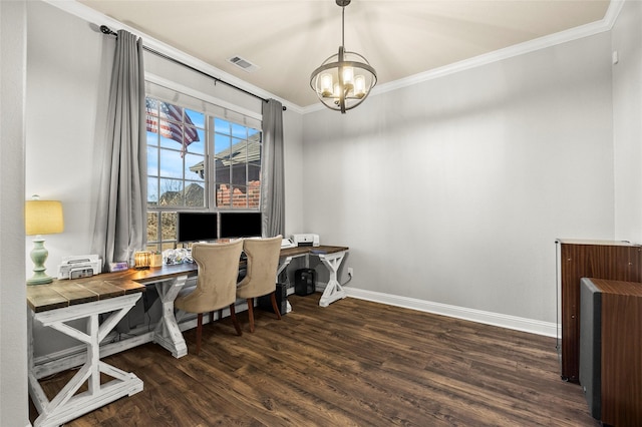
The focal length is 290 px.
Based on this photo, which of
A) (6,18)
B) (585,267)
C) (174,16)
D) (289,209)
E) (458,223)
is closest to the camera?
(6,18)

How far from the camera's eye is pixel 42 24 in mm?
2197

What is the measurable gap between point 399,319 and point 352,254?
1.15 m

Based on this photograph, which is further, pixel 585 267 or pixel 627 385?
pixel 585 267

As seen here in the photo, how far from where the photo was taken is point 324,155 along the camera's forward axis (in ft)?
14.5

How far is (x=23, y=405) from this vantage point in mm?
1528

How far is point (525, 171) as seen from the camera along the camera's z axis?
115 inches

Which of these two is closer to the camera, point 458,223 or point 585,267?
point 585,267

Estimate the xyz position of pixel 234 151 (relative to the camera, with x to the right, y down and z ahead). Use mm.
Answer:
(-1112, -791, 3707)

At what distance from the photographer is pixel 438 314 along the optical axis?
3416 millimetres

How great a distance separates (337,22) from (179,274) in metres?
2.57

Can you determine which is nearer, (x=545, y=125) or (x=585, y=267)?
(x=585, y=267)

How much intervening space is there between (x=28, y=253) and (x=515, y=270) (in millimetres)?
4239

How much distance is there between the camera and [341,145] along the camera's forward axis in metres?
4.25

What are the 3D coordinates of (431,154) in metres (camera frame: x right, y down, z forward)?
(1.34, -0.71, 3.48)

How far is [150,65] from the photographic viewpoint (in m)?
2.83

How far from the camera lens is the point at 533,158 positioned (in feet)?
9.46

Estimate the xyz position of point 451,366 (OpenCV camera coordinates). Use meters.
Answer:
(1.04, 1.21, 2.29)

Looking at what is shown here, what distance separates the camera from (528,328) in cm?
292

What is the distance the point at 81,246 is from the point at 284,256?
190 cm

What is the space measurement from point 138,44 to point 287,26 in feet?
4.52

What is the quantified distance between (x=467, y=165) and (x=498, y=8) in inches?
57.3

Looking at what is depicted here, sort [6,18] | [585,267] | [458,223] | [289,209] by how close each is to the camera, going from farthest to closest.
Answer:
[289,209]
[458,223]
[585,267]
[6,18]
